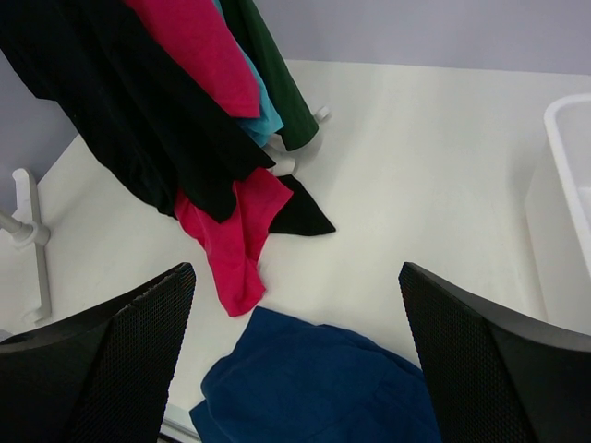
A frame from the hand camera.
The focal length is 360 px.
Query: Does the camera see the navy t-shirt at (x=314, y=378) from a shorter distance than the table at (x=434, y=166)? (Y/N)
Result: Y
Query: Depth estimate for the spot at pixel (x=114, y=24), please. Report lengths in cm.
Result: Depth: 32.3 centimeters.
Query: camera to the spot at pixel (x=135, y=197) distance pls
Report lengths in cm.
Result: Roughly 66.8 centimeters.
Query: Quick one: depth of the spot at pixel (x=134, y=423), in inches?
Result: Around 3.8 inches.
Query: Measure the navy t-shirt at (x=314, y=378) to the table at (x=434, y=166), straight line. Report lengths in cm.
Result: About 37.7 centimeters.
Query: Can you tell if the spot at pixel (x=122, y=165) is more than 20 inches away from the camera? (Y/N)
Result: Y
